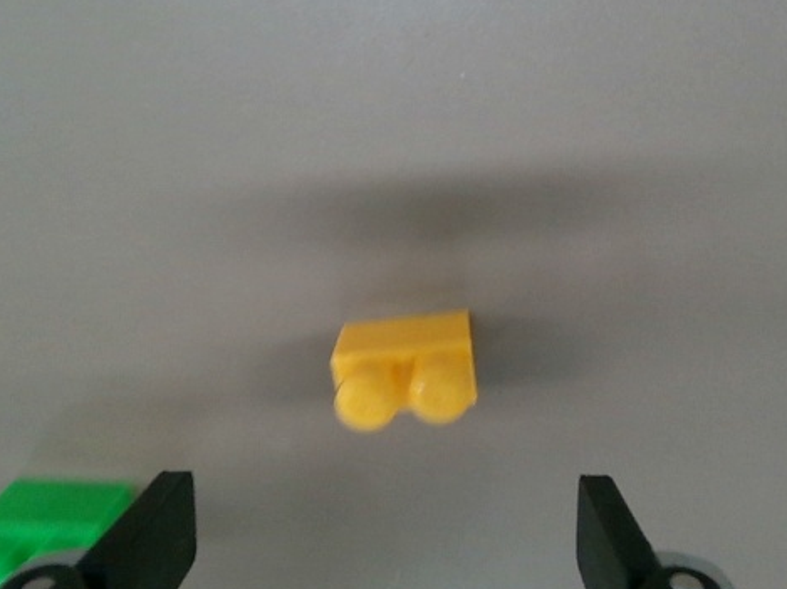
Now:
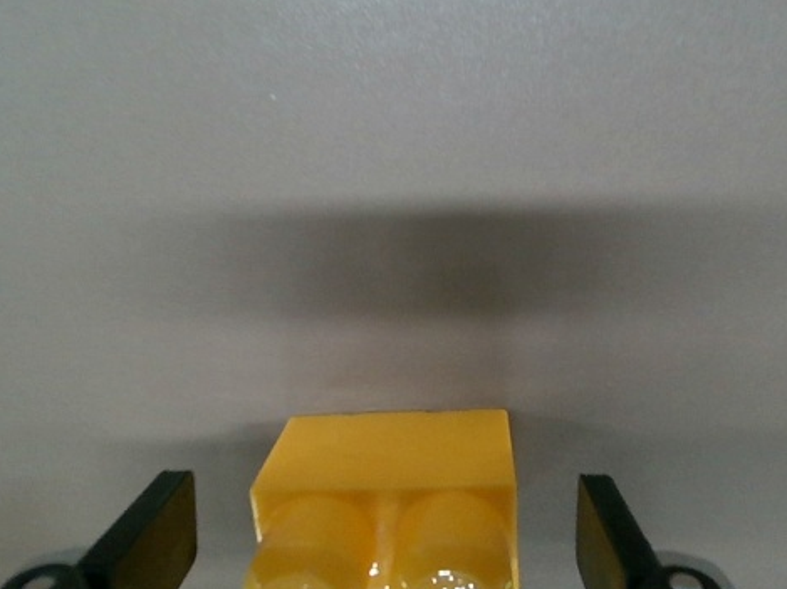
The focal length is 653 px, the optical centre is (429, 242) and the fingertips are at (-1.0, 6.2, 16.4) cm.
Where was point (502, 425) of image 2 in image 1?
[465, 319]
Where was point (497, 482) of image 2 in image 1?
[461, 343]
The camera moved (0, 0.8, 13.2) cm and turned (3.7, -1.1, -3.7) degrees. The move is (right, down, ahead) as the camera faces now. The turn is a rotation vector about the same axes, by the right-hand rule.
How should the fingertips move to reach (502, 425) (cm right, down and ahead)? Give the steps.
Match in image 1: (465, 319)
Lens distortion: small
Without the rotation = (465, 319) rotated by (-3.7, 1.1, 3.7) degrees = (472, 365)
Disparity in y = 365 - 425 = -60 px
Pixels from centre = 365 - 242 = 123 px
Depth = (focal length · move down - pixels from centre · move ahead) / disparity = (653 · 0.8 - 123 · 13.2) / (-60) = (522.4 - 1623.6) / (-60) = -1101.2 / (-60) = 18.4 cm
Right of the camera = (x - centre x) · depth / focal length = (502 - 429) · 18.4 / 653 = 2.1 cm
Down from the camera = (y - centre y) · depth / focal length = (425 - 242) · 18.4 / 653 = 5.2 cm
From the fingertips = (right, down, depth) - fingertips = (2.1, 5.2, 18.4) - (-1.0, 6.2, 16.4) = (3.1, -1.0, 2.0) cm
Would the fingertips close on that exact spot? no
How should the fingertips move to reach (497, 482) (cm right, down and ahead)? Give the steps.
Match in image 1: (461, 343)
Lens distortion: small
Without the rotation = (461, 343) rotated by (-3.7, 1.1, 3.7) degrees = (466, 389)
Disparity in y = 389 - 482 = -93 px
Pixels from centre = 389 - 242 = 147 px
Depth = (focal length · move down - pixels from centre · move ahead) / disparity = (653 · 0.8 - 147 · 13.2) / (-93) = (522.4 - 1940.4) / (-93) = -1418 / (-93) = 15.2 cm
Right of the camera = (x - centre x) · depth / focal length = (497 - 429) · 15.2 / 653 = 1.6 cm
Down from the camera = (y - centre y) · depth / focal length = (482 - 242) · 15.2 / 653 = 5.6 cm
From the fingertips = (right, down, depth) - fingertips = (1.6, 5.6, 15.2) - (-1.0, 6.2, 16.4) = (2.6, -0.6, -1.2) cm
Would the fingertips close on that exact spot? maybe
